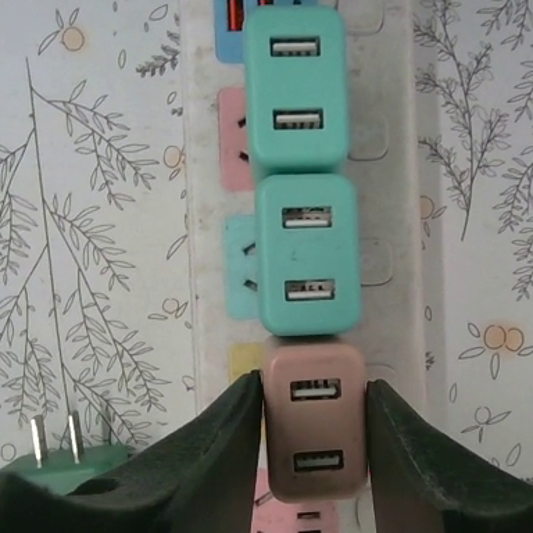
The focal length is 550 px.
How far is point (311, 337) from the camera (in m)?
0.142
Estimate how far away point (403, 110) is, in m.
0.182
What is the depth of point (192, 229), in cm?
17.8
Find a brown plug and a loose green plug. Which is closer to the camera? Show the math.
Brown plug: at (314, 435), depth ~ 13.4 cm
Loose green plug: at (61, 468), depth ~ 18.6 cm
Comparison: 13.4 < 18.6
Answer: brown plug
